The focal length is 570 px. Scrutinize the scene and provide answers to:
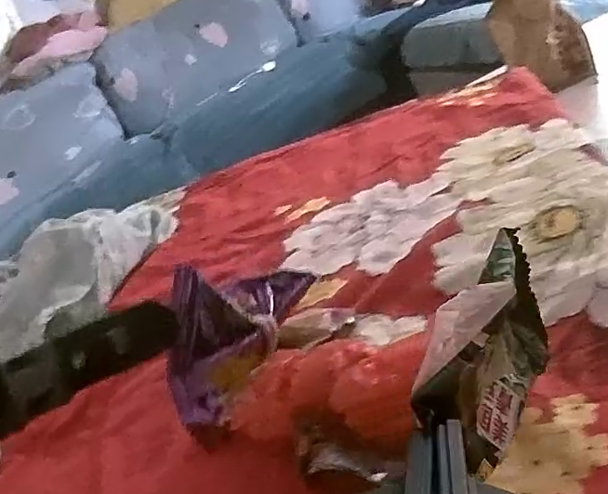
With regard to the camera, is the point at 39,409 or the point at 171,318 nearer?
the point at 39,409

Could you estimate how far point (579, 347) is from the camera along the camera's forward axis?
276 mm

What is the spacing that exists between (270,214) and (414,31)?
171.5cm

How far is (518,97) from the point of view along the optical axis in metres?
0.612

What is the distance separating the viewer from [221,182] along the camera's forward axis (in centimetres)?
82.4

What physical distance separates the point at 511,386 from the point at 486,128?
0.494 m

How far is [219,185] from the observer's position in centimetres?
81.9

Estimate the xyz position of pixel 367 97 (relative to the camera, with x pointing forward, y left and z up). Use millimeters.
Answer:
(2223, -236, 598)

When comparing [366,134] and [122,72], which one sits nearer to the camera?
[366,134]

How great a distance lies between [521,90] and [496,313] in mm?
572

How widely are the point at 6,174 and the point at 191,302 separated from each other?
8.474 feet

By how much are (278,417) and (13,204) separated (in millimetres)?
2473

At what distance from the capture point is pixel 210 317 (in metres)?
0.204

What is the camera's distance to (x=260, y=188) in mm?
704

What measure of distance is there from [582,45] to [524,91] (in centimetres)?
52.4

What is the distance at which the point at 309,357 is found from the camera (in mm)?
308

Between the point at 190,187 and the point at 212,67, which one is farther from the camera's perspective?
the point at 212,67

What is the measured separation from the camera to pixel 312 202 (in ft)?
1.939

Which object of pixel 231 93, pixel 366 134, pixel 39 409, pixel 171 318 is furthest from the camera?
pixel 231 93

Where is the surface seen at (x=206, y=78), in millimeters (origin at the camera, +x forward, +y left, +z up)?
(2654, 486, 805)

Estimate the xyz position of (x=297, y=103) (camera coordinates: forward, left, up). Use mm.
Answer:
(2134, 36, 542)

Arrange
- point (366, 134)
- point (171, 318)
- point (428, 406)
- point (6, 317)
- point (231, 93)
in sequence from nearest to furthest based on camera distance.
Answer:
point (428, 406)
point (171, 318)
point (6, 317)
point (366, 134)
point (231, 93)

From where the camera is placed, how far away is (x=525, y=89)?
62.5 cm
